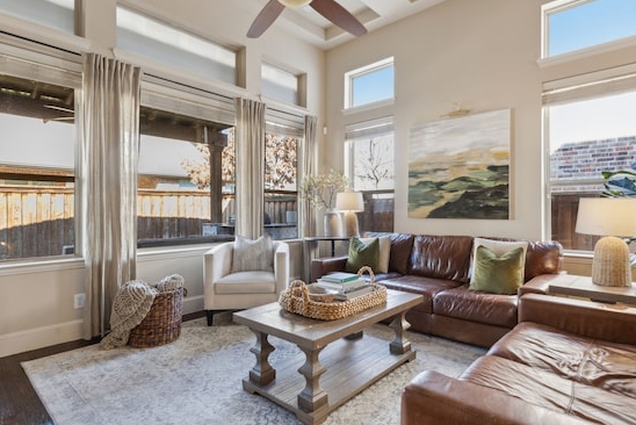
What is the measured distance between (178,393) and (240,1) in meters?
4.19

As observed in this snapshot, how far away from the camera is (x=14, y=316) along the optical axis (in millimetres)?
2982

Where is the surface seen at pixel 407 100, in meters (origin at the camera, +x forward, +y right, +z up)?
(4.53, 1.16, 1.45)

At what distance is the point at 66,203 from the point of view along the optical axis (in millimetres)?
3316

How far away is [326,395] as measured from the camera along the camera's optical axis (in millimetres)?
2022

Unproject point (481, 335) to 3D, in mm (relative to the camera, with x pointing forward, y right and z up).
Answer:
(2821, 1311, -980)

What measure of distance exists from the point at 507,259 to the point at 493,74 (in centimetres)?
208

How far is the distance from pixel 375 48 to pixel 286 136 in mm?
1744

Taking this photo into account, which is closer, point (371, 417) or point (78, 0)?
point (371, 417)

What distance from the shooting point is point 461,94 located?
13.3ft

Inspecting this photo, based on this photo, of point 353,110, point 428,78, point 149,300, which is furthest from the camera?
point 353,110

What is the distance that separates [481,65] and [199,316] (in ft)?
13.6

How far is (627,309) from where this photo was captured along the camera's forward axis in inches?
77.5

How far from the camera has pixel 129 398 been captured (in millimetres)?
2236

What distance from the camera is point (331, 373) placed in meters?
2.35

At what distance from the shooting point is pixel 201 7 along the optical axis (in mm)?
4056

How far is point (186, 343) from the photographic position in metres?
3.12

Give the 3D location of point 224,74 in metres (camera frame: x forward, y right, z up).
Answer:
(4.44, -1.15, 1.71)

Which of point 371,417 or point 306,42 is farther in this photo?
point 306,42

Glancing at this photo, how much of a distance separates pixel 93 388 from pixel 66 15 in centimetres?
317

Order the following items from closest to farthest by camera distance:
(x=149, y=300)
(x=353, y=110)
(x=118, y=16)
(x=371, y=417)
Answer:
1. (x=371, y=417)
2. (x=149, y=300)
3. (x=118, y=16)
4. (x=353, y=110)

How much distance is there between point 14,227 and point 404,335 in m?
3.30

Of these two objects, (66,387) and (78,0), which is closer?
(66,387)
